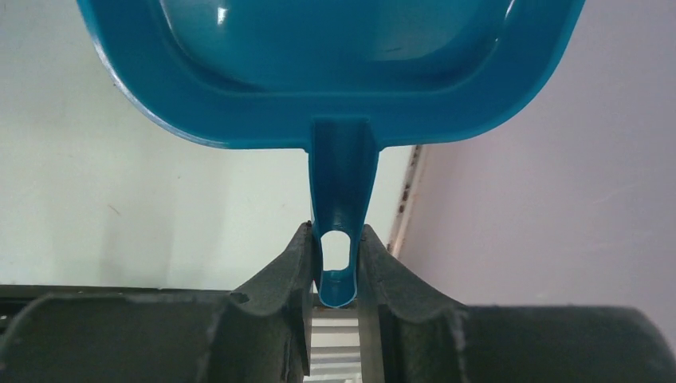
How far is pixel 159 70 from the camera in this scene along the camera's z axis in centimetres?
9.4

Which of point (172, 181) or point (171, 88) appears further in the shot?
point (172, 181)

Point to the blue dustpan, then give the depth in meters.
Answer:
[334, 73], 0.114 meters

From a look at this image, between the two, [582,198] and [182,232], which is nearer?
[582,198]

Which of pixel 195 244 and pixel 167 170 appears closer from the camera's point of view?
pixel 167 170

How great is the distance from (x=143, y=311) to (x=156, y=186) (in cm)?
31.9

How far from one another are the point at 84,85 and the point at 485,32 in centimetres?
30.6

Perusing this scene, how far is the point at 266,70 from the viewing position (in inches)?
4.39

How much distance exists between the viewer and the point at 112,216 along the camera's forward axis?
1.016 feet

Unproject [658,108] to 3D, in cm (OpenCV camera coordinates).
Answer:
(18.6, -4.8, 19.9)

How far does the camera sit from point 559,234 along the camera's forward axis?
24.7cm

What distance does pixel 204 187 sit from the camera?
12.83 inches

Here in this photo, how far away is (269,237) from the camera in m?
0.360

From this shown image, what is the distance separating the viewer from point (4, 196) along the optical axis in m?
0.281

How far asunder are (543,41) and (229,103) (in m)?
0.092

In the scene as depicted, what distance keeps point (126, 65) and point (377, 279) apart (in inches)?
3.27

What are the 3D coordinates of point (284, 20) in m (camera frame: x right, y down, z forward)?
(-0.018, -0.053, 0.106)

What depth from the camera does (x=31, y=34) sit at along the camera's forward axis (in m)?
0.257
